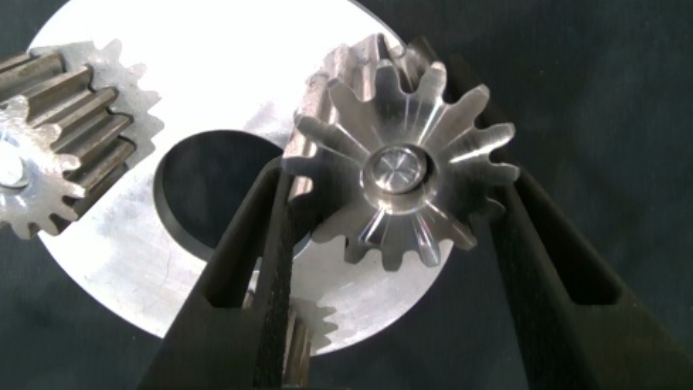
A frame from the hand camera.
The spot at (423, 280) — depth (cm)? Leave out the unit.
15.4
The spot at (517, 216) or the spot at (80, 325): which one is nearer the camera?
spot at (517, 216)
Could you check if the spot at (659, 301) is closer to the camera than 20 cm?
yes
If I drew a straight line from the spot at (423, 280) to the spot at (440, 328), how long would it be (cm)? Leave out the unit.
3.0
Camera-to-spot at (301, 343) range (cm)? Leave out the unit.
15.7
Would the spot at (440, 328) be more than 11 cm from the camera in this shot?
yes
